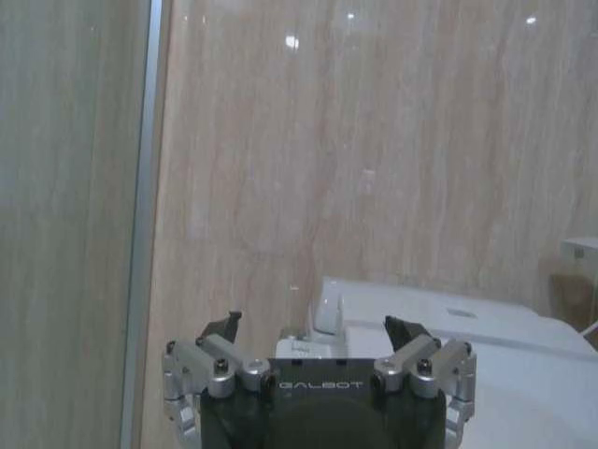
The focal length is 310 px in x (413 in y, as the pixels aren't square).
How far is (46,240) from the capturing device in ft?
2.142

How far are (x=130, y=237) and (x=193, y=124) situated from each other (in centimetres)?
23.3

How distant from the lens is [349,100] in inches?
28.21

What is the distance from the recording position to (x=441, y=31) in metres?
0.700

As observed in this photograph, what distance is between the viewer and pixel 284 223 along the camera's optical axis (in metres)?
0.710

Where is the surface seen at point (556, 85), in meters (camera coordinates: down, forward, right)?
(-0.248, 0.689, 0.593)

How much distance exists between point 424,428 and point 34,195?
82.7 cm

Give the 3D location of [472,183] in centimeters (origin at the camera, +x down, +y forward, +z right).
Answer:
(-8.0, 70.4, 40.6)

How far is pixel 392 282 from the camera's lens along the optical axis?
0.730 m

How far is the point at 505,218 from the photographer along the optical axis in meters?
0.692

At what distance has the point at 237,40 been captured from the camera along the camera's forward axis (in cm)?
69.5

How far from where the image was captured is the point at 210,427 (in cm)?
11.5

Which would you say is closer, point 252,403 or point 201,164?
point 252,403

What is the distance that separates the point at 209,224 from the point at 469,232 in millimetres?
607

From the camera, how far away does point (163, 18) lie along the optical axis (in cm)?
66.9

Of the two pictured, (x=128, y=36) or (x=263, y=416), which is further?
(x=128, y=36)

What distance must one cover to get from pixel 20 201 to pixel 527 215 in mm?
1126

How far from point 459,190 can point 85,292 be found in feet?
2.873

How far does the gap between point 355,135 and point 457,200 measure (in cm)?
26.8

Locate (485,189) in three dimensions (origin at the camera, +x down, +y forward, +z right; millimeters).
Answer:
(-70, 698, 433)
